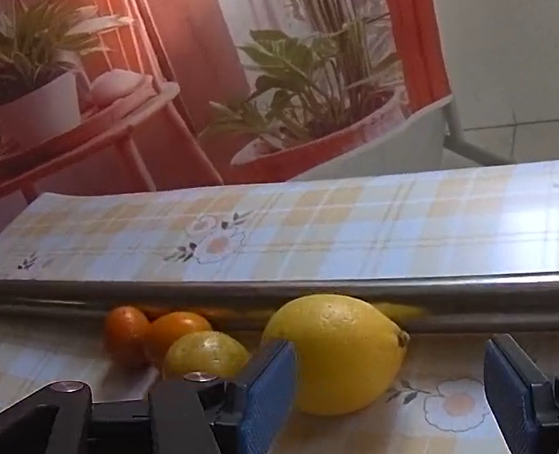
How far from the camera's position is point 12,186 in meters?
0.939

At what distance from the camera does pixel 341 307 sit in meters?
0.259

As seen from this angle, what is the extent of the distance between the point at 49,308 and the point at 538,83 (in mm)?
1197

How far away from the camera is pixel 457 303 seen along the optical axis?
272mm

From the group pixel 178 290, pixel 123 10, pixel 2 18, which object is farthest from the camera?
pixel 123 10

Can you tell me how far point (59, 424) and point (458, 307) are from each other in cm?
22.2

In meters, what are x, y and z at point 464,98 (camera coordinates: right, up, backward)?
(0.423, 0.299, -1.348)

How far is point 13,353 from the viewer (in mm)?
419

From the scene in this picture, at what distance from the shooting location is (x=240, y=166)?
3.532 ft

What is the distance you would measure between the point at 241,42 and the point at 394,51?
292mm

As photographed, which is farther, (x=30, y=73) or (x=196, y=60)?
(x=196, y=60)

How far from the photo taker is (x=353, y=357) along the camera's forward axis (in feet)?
0.819

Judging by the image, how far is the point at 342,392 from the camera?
25.2cm

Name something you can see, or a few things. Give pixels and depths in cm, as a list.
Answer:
- lemon (340,354): 25.0 cm

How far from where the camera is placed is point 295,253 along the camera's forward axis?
397 mm

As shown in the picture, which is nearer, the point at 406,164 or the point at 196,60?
the point at 196,60

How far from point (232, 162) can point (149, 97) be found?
0.193 m

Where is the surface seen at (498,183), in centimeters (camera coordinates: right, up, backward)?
(14.3, 2.8, -38.1)
